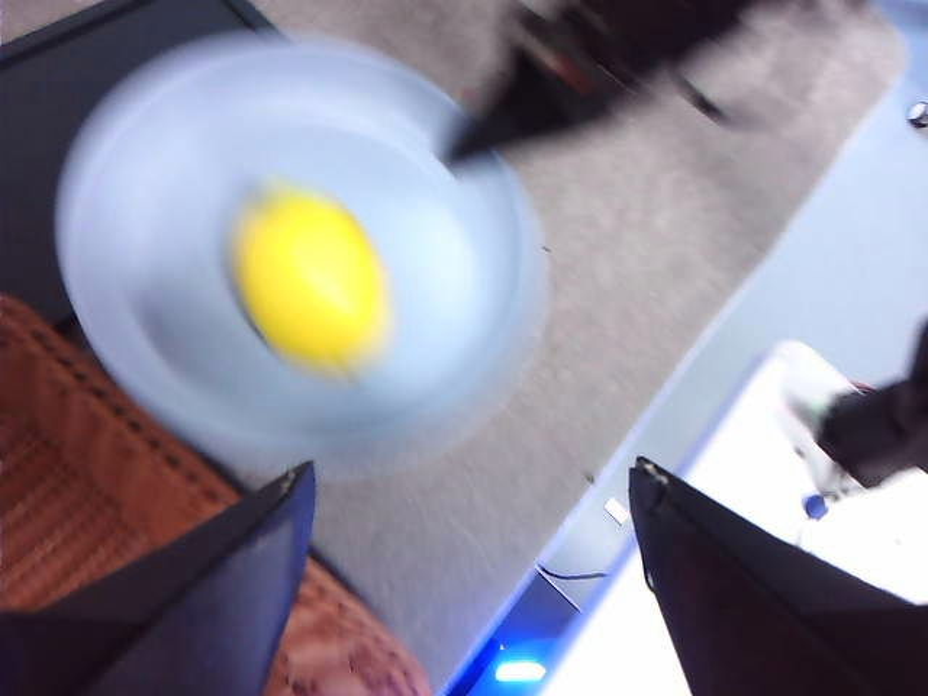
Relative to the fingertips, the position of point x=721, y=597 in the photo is lower.
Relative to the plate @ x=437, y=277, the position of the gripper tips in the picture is lower.
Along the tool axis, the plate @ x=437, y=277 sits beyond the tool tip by 19.9 cm.
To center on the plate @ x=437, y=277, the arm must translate left.
